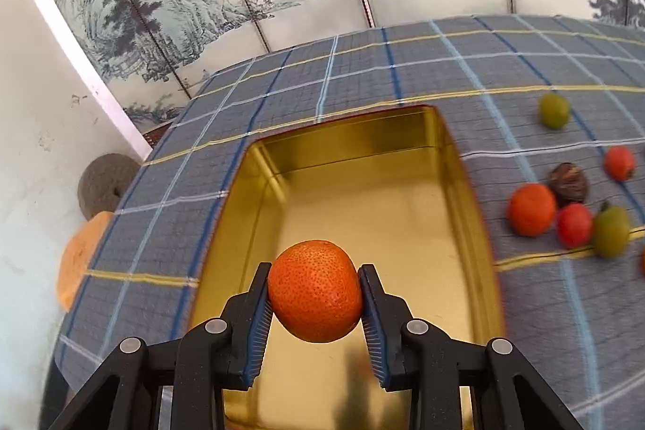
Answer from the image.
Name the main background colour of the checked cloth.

Dark grey

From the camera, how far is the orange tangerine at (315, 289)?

9.1 centimeters

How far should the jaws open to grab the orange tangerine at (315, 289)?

3.2 centimeters

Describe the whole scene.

A black two-fingered gripper holds a round orange fruit over a shiny, rectangular open container. The container rests on a checked cloth, with several small round fruits or vegetables scattered to its right. Behind the cloth are pale panels with a painted landscape of trees.

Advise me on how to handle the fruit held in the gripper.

Grip it gently from both sides so the skin isn't crushed.

